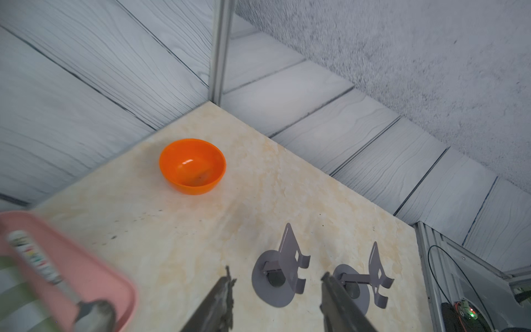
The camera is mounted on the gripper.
**Using the camera on the wrist, should the hand be nudged up or down to point right at the spoon seen at [96, 315]?
[A] up
[B] down**
[B]

**left/right distance from the fingertips to the spoon seen at [96, 315]
[A] left: 20 cm
[B] right: 20 cm**
[A]

**How far in front of the tool tip does the spoon seen at [96, 315] sit along the tool axis, ignoring sideways offset?
[A] 6 cm
[B] 2 cm
[C] 4 cm
[D] 1 cm**
[A]

